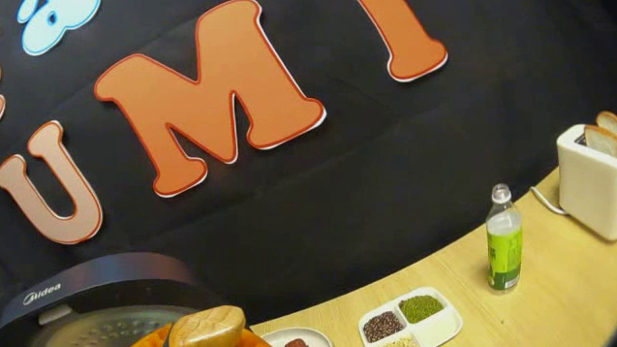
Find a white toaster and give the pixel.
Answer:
(596,178)

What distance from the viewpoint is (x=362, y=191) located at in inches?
25.00

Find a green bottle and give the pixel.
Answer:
(504, 236)

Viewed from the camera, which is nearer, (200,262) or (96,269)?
(96,269)

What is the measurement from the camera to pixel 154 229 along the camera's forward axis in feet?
1.963

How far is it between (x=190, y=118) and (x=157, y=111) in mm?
68

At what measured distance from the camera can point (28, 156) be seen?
1.682 feet

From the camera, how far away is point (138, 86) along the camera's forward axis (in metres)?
0.511

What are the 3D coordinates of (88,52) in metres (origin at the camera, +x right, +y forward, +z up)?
(-0.430, 0.482, 0.304)

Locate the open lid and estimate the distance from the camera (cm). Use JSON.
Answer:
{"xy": [94, 324], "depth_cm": 16.4}

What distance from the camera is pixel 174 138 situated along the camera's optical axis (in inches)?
21.69

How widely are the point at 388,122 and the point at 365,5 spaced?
27.4 centimetres

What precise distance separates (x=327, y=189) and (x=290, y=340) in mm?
351

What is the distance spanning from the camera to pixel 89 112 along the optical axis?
51.0 cm

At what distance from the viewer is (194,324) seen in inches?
3.94

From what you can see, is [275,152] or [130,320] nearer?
[130,320]

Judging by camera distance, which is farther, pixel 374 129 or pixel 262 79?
pixel 374 129

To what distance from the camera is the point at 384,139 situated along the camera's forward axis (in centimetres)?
61.8

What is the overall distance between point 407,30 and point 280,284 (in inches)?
26.95

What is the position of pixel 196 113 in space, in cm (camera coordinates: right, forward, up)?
(-20.5, 54.5, 13.0)
